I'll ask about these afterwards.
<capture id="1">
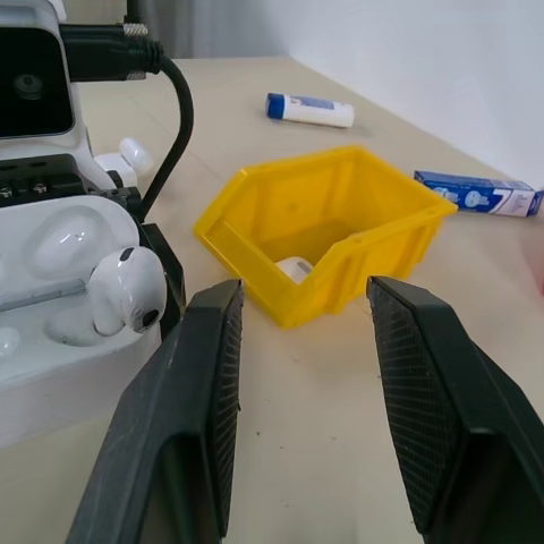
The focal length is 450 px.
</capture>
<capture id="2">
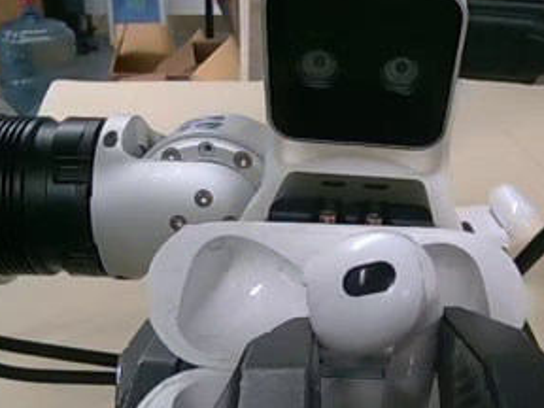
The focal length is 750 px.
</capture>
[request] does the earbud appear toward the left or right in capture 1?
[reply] left
